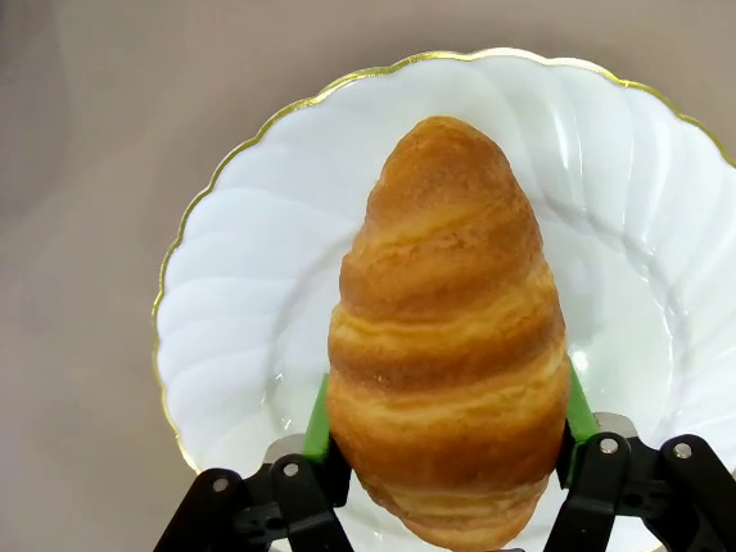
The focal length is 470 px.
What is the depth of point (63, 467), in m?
0.19
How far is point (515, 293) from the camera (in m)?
0.10
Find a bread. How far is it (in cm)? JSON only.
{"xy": [443, 333], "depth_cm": 9.5}
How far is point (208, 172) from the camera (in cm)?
13.1
